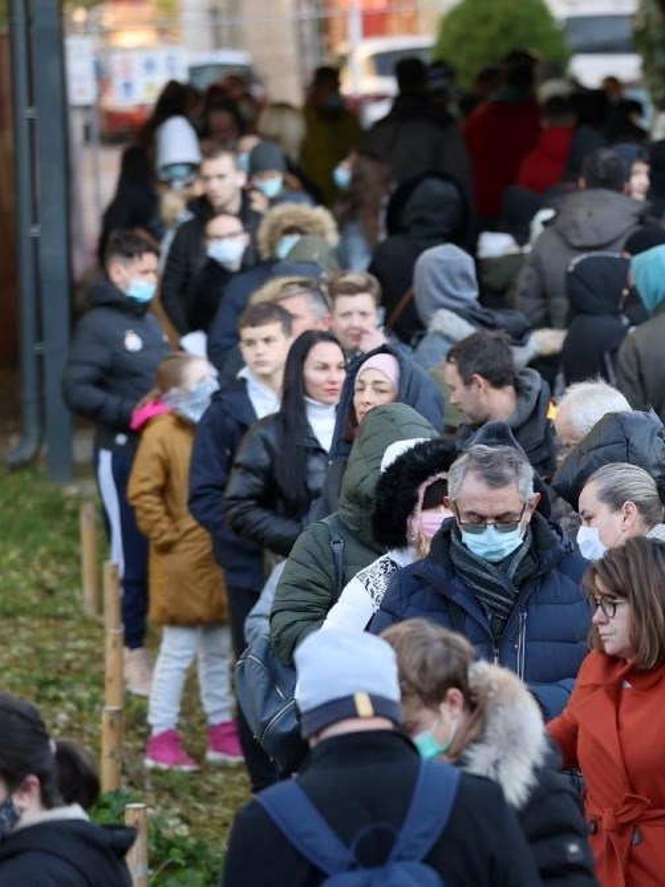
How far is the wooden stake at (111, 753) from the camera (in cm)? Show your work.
Opposite edges: (113, 706), (109, 791)
Real span ≈ 33.4 cm
Apparent span = √((113 − 109)² + (791 − 706)²) = 85 px
Focal length ≈ 4600 px
Distance from the camera = focal length × real span ÷ apparent span = 4600 × 33.4 ÷ 85 = 1807.5 cm
